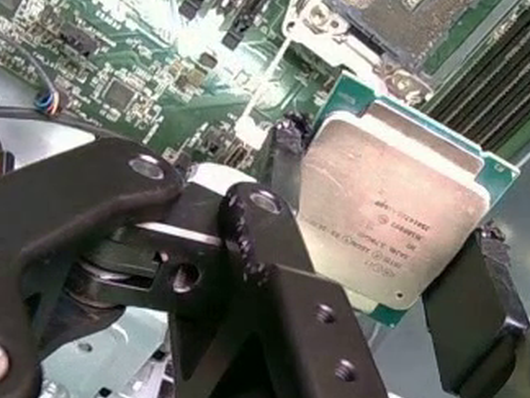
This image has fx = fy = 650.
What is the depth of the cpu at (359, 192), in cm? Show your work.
Physical size ≈ 4.2 cm
Opposite edges: (301, 159), (457, 249)
Size in pixels = √((457 - 301)² + (249 - 159)²) = 180 px
Distance = focal length · physical size / size in pixels = 650 · 4.2 / 180 = 15.2 cm
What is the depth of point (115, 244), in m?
0.101
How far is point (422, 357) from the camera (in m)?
0.289
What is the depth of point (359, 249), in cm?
15.0
